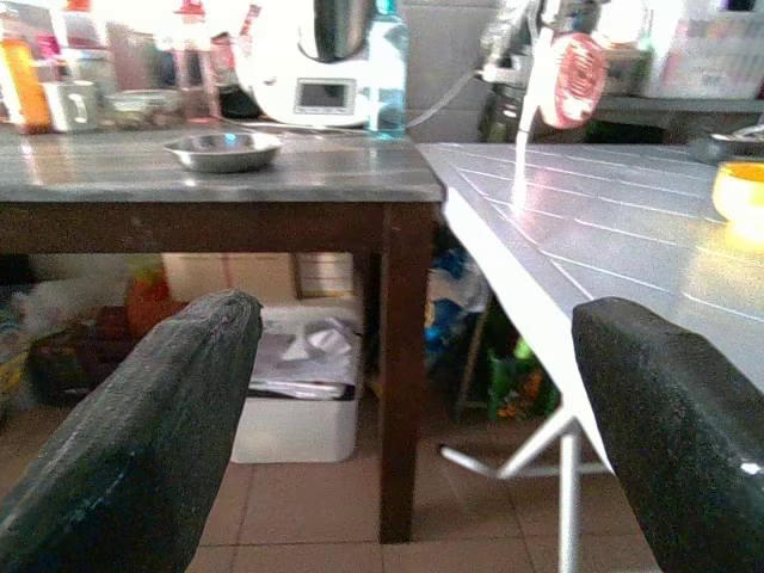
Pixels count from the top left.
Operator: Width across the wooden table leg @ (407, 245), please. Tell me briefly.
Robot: Around 0.067 m across.
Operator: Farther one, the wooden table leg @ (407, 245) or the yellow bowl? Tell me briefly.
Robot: It's the wooden table leg.
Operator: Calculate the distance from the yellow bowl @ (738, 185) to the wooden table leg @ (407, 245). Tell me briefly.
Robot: Estimated: 0.362 m.
